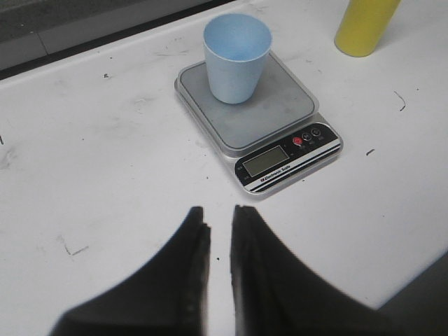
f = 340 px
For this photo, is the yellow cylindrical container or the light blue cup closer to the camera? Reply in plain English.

I'd say the light blue cup.

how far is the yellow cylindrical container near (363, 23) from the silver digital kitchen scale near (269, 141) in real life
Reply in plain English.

About 9.2 inches.

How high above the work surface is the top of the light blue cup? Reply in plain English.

Its top is 4.8 inches up.

